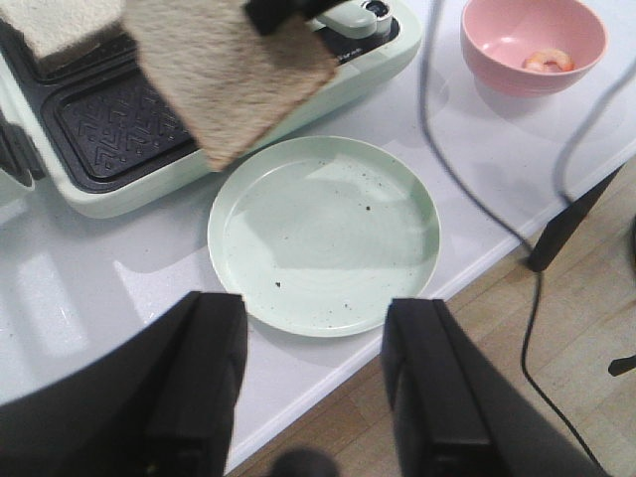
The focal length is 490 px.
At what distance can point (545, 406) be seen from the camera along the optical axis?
1.07m

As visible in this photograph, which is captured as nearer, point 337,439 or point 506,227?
point 506,227

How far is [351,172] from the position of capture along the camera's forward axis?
0.43 metres

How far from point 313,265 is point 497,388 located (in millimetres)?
305

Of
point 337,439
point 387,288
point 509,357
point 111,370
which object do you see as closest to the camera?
point 111,370

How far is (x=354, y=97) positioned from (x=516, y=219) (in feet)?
0.58

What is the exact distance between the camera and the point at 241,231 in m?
0.40

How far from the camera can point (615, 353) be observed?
1.14m

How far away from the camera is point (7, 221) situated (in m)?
0.41

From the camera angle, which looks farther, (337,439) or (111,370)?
(337,439)

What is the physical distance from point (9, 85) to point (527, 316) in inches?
44.63

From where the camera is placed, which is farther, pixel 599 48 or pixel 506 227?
pixel 599 48

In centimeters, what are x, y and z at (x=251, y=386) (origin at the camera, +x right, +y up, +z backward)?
(-4.7, -11.9, -34.3)

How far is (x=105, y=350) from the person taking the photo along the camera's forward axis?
35.4cm

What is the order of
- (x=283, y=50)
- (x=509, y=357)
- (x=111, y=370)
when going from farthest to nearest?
(x=509, y=357)
(x=283, y=50)
(x=111, y=370)

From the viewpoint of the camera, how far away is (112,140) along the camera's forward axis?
1.261 ft

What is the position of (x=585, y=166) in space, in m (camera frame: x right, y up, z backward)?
(0.242, 0.045, -0.446)

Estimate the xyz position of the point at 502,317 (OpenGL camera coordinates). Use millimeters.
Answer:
(439, -242, -1173)

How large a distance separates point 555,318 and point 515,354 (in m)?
0.14

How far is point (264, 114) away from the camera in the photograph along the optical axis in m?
0.29

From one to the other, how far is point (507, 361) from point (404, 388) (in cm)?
115.0

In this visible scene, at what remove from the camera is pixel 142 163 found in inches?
14.60

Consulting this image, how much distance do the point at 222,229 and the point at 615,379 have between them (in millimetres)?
1089
